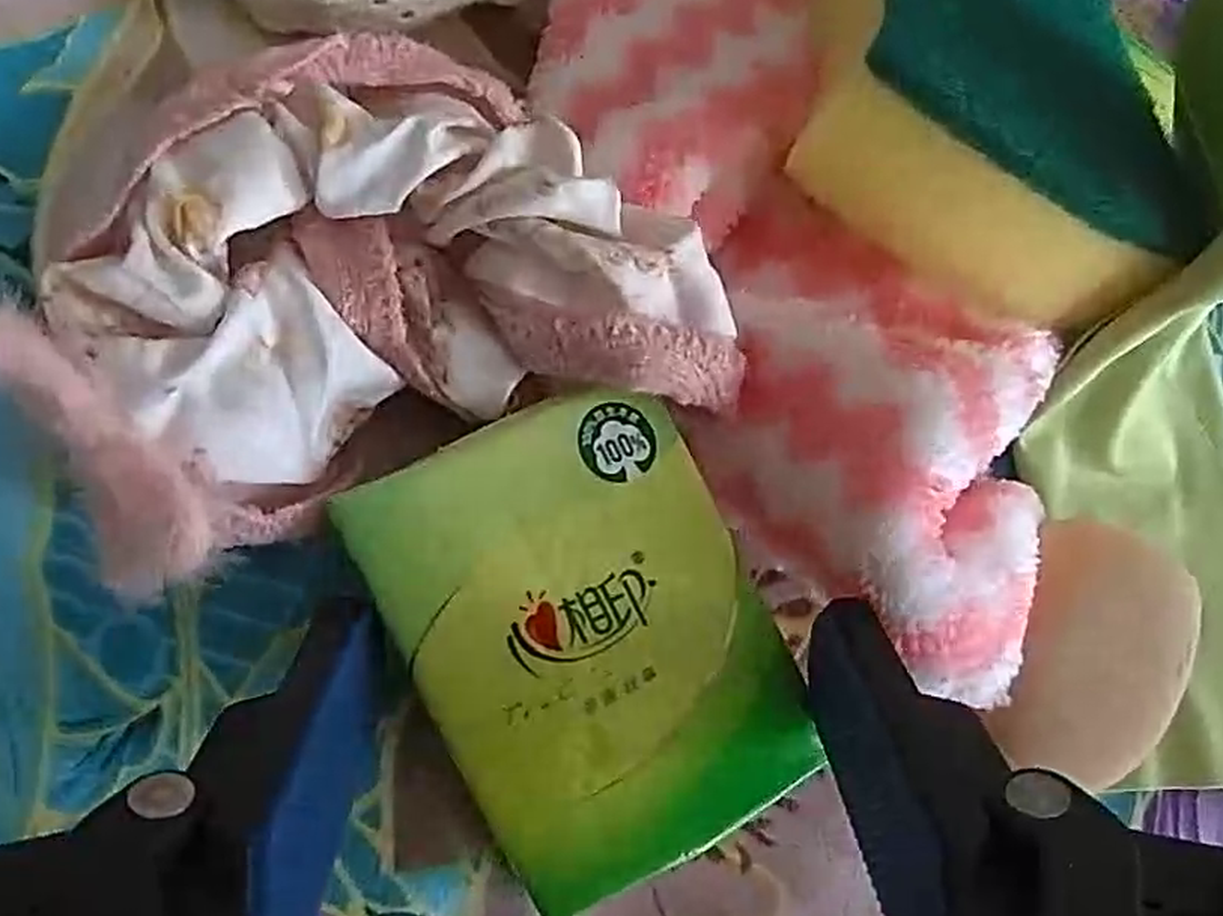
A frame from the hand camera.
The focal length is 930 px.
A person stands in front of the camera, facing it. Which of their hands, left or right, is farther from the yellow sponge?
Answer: Right
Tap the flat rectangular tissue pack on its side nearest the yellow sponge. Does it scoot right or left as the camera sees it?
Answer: Left
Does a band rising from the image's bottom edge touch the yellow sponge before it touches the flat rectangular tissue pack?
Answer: No
